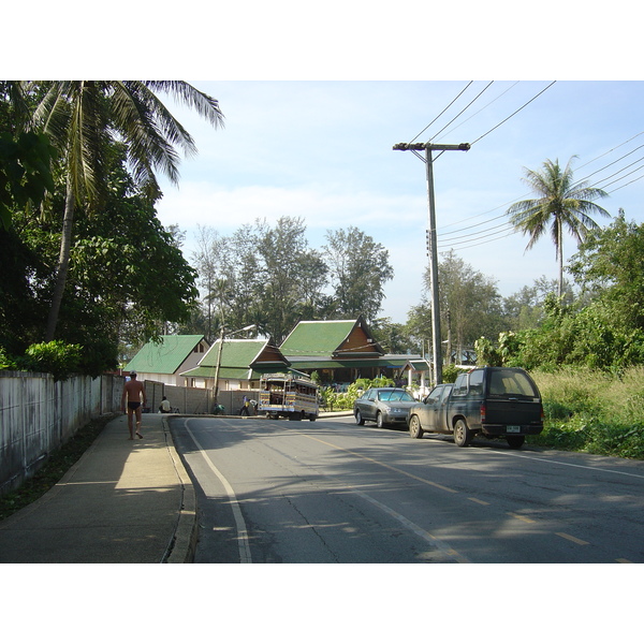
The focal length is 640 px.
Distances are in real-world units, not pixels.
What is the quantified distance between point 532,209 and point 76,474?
32835mm

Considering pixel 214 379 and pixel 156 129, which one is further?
pixel 214 379

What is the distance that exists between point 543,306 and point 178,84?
1975 centimetres

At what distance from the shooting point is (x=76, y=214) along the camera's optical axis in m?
20.8

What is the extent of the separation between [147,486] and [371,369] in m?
54.3

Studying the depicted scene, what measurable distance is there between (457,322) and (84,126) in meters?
56.2

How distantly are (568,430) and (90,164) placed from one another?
1402 cm

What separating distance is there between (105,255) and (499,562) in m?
17.2

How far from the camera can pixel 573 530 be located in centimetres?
700

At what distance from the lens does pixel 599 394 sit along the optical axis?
18906mm

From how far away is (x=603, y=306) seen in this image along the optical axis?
23844 millimetres

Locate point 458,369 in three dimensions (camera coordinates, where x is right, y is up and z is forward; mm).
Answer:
(7637, -2665, 35750)

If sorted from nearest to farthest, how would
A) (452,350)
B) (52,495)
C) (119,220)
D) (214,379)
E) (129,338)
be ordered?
1. (52,495)
2. (119,220)
3. (129,338)
4. (214,379)
5. (452,350)

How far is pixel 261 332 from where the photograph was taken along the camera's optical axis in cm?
7806

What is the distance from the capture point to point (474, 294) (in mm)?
68000

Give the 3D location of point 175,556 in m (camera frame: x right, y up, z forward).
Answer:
(-1.35, -2.16, 5.91)

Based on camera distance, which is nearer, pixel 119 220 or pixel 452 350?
pixel 119 220

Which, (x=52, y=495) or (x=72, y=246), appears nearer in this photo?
(x=52, y=495)

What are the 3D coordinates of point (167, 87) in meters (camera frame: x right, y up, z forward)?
(-4.25, 6.47, 17.67)

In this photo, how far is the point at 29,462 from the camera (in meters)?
11.0

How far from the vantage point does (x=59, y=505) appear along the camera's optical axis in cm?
862

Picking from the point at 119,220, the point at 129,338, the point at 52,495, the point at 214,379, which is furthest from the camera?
the point at 214,379

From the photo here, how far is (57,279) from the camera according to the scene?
60.3 ft
